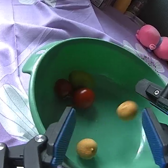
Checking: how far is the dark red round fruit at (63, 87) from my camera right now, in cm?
I'd estimate 20.9 centimeters.
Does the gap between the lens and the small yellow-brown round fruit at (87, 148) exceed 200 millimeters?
No
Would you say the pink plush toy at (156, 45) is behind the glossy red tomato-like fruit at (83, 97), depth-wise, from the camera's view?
Yes
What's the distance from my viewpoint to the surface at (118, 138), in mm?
It's roughly 208 millimeters from the lens.
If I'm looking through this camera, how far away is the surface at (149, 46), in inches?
Estimated at 18.7 inches.
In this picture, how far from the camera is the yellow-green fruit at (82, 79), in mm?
It's 227 millimeters away.
